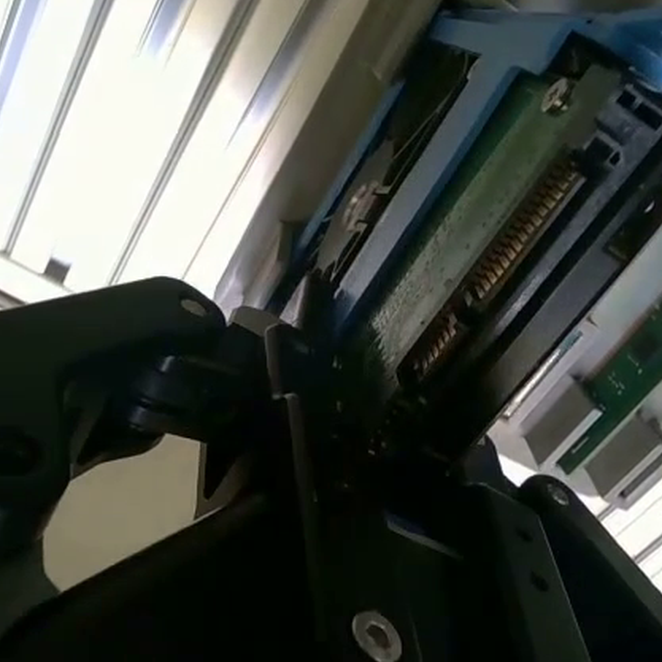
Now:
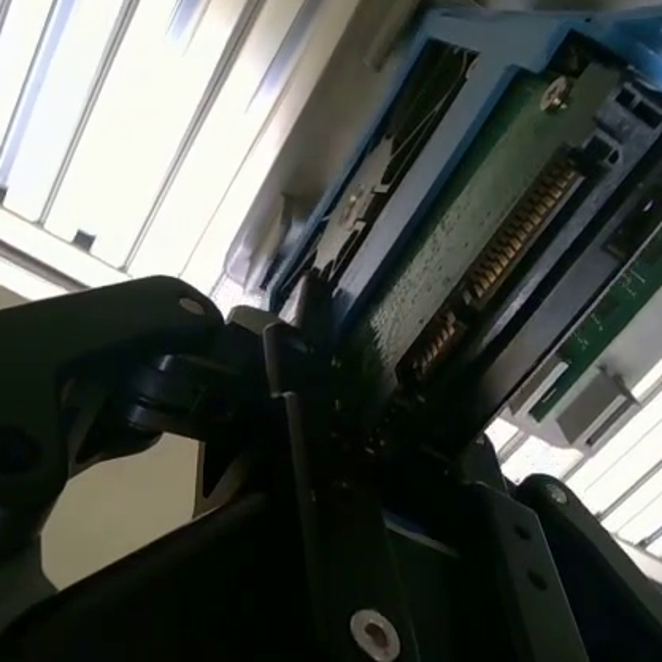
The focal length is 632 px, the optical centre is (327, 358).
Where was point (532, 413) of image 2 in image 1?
[560, 464]
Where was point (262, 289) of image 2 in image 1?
hidden
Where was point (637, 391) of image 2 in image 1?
out of view
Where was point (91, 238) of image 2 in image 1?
[65, 268]
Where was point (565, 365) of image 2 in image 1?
[599, 413]
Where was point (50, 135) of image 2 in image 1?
[15, 154]
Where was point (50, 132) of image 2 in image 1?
[14, 151]
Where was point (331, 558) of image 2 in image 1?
on the gripper
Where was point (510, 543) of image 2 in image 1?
on the gripper
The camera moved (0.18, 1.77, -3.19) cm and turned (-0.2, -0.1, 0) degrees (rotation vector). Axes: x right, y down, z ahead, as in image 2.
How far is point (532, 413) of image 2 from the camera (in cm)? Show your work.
Same point in image 1: (560, 464)
Lens distortion: small
With the camera's turn undone = (560, 464) rotated by (0.2, 0.1, 0) degrees = (561, 462)
Parallax in y = 462 − 413 = 49 px
Pixels from centre = 462 − 358 = 104 px
Depth = (focal length × move down − pixels from centre × move ahead) ÷ parallax = (632 × 1.77 − 104 × (-3.19)) ÷ 49 = (1118.64 − (-331.76)) ÷ 49 = 1450.4 ÷ 49 = 29.6 cm
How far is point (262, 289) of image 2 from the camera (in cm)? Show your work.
Same point in image 1: hidden, so can't triangulate
Depth by eye ≈ 28.1 cm
